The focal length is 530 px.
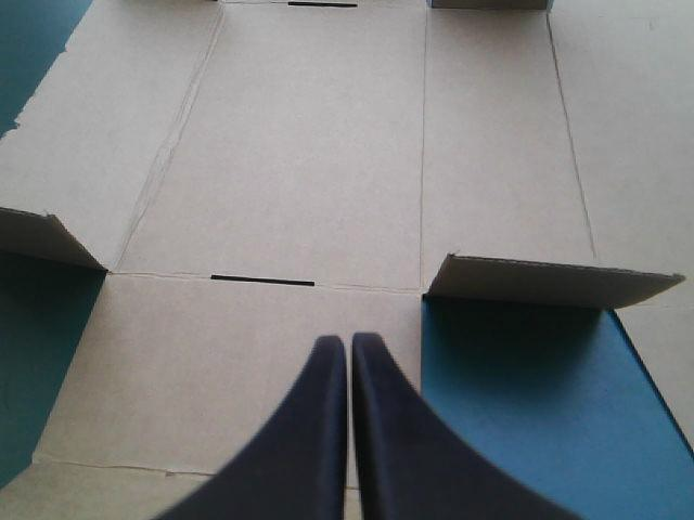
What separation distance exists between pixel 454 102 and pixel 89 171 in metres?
0.255

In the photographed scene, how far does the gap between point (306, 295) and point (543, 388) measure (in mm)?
131

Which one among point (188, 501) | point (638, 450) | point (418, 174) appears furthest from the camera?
point (418, 174)

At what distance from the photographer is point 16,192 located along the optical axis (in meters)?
0.341

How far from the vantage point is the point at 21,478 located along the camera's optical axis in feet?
0.803

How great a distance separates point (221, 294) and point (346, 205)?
0.094m

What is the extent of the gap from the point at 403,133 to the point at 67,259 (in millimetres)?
225

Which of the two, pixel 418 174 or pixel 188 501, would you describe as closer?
pixel 188 501

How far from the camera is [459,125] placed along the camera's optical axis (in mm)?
378

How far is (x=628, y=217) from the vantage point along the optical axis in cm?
33.0

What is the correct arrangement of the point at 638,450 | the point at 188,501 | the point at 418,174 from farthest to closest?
the point at 418,174
the point at 638,450
the point at 188,501

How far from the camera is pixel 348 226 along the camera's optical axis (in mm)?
327

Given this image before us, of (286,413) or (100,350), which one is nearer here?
(286,413)

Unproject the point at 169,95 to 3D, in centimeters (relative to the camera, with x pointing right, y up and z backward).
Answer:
(-12.6, 10.1, -39.3)

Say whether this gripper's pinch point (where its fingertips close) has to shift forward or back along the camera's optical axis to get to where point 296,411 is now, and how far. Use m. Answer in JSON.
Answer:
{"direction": "back", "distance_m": 0.035}

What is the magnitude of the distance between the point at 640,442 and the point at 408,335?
11.7 centimetres

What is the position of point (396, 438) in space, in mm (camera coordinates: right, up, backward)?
(8, -29, -76)

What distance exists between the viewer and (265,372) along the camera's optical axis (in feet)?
0.900

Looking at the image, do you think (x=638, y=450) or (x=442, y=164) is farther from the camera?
(x=442, y=164)

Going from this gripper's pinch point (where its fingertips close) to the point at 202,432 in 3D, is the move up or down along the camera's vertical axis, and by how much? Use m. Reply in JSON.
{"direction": "down", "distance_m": 0.064}

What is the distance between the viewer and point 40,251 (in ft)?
0.986

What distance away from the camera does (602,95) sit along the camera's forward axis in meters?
0.395

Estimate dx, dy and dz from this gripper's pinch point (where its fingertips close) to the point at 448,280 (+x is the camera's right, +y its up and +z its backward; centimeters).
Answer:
(5.1, 0.8, -14.8)

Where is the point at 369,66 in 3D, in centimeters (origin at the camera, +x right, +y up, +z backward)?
(2.1, 12.9, -41.6)

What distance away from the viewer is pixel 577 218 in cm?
33.0

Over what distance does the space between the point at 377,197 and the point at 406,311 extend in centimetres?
8.1

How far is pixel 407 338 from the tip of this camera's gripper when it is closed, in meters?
0.169
